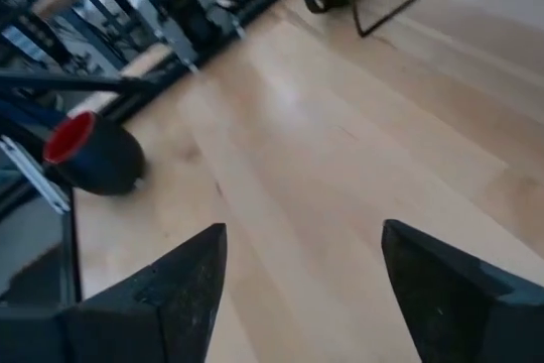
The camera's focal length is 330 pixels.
1. sideways move needed to align with the black mug?
24.7 centimeters to the left
2. What's the depth to the black mug?
About 42.0 centimeters
